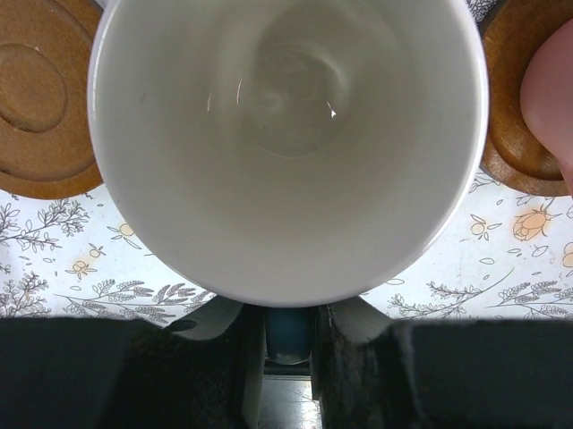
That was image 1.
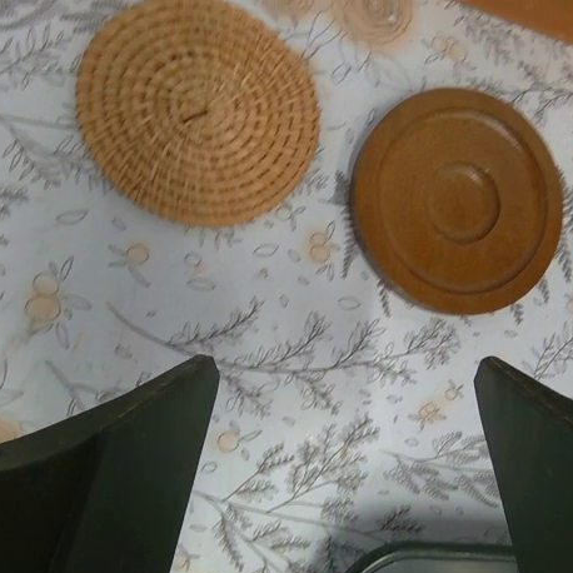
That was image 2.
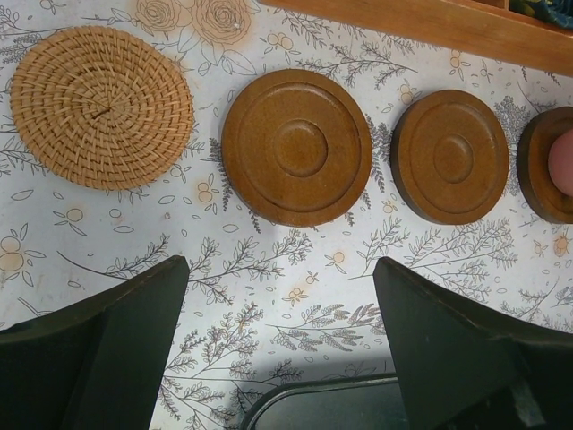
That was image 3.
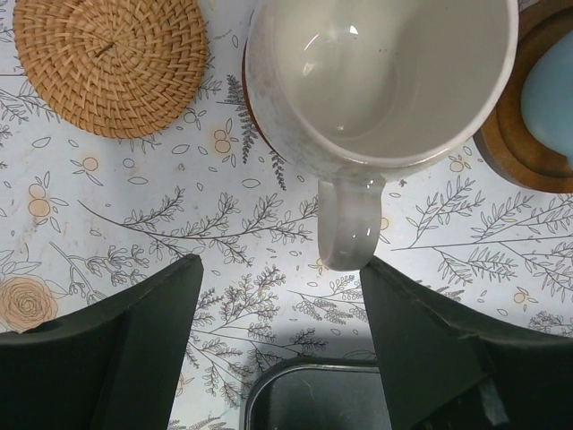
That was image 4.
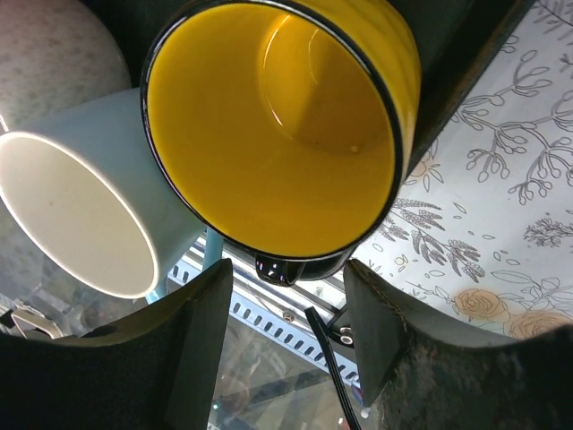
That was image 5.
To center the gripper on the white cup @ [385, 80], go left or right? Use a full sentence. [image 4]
Relative to the gripper, the white cup @ [385, 80] is on the right.
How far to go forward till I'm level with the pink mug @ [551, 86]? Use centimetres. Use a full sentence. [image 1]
Depth-wise, along the approach, the pink mug @ [551, 86] lies in front of the fingers by 5.2 cm.
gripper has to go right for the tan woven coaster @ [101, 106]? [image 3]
no
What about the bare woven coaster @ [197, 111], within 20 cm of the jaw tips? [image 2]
yes
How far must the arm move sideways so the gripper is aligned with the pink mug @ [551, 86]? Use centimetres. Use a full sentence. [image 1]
The TCP must translate sideways to align with the pink mug @ [551, 86], by 10.8 cm right.
